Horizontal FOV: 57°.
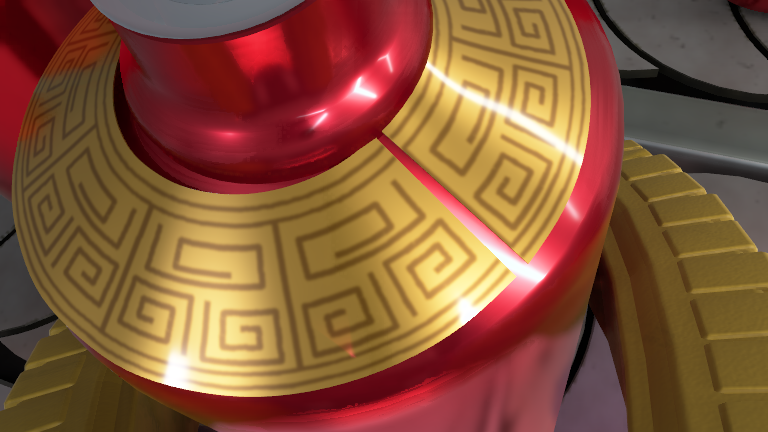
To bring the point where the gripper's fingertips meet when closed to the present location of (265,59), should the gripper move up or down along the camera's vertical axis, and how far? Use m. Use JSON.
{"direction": "up", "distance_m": 0.022}

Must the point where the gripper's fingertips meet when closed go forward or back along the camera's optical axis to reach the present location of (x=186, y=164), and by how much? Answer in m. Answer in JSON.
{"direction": "back", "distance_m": 0.091}

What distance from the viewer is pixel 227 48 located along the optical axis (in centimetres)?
6.4

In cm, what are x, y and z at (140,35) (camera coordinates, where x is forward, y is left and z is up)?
(6.5, 2.2, 1.6)

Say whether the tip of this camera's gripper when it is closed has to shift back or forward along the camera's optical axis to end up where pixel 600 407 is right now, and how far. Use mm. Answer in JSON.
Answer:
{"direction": "forward", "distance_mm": 113}

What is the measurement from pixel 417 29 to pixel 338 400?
41 mm

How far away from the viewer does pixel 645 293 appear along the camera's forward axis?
0.330 ft

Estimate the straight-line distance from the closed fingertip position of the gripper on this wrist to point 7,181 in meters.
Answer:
0.14

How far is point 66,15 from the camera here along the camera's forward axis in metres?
0.20

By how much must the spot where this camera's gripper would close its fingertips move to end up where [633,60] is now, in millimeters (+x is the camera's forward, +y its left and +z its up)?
(183, -123, 84)

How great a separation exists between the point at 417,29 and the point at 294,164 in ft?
0.07

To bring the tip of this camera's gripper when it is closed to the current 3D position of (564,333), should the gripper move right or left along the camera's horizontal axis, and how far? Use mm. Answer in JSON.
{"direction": "right", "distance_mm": 26}

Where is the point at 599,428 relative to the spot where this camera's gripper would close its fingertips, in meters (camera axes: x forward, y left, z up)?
(0.109, -0.084, -0.075)

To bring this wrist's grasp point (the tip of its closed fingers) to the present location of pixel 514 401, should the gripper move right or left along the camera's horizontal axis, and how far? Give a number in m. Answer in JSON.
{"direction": "right", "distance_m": 0.020}

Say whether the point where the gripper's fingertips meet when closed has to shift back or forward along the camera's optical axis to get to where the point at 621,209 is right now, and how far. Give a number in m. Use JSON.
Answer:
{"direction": "back", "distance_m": 0.043}

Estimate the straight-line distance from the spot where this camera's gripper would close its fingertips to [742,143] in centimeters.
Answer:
22.6

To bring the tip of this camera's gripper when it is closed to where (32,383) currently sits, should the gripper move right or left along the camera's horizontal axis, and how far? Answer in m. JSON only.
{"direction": "left", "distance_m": 0.056}

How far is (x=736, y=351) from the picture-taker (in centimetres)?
8.3

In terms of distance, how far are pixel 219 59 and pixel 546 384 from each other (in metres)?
0.08

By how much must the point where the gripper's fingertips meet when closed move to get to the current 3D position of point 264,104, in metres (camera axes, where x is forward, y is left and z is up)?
(-0.098, 0.011, 0.019)
